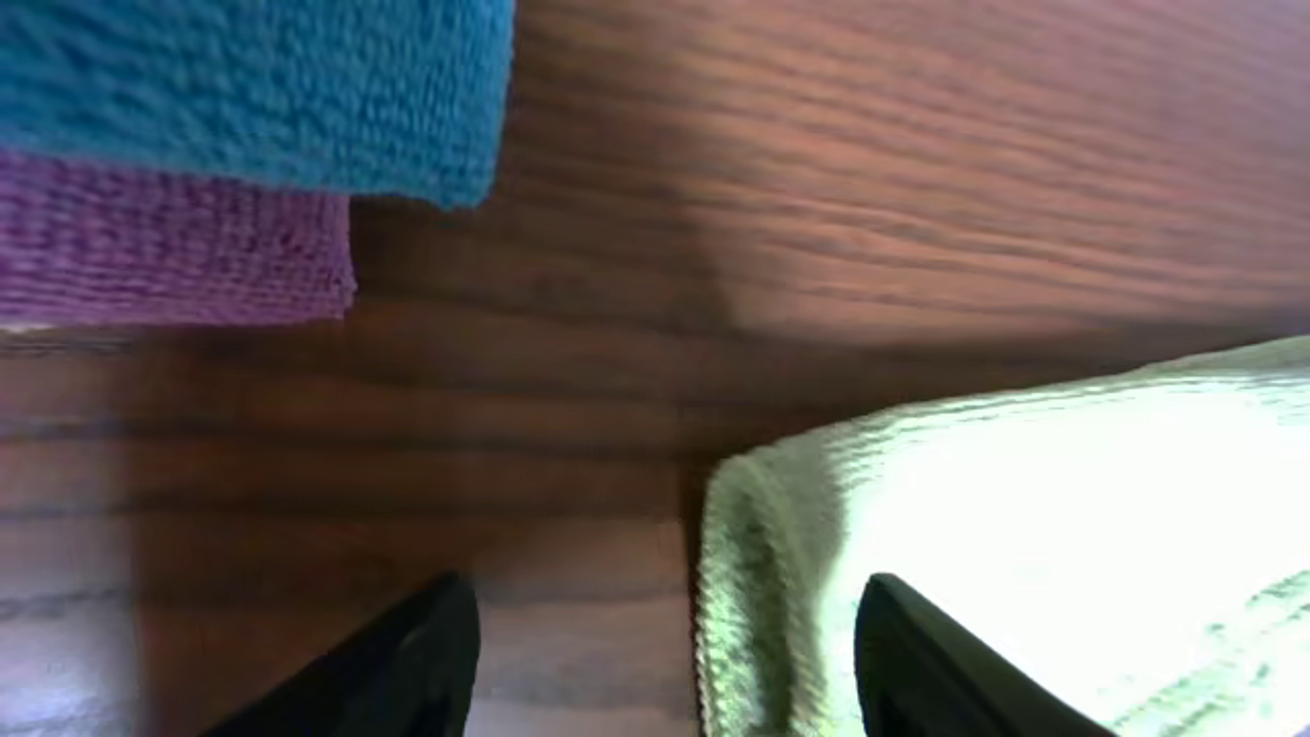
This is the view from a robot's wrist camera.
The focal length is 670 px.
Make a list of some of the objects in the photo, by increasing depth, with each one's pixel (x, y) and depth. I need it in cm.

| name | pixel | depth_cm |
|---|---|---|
| blue towel | [379, 97] | 5.6 |
| purple towel | [80, 244] | 5.7 |
| white towel | [1137, 543] | 15.5 |

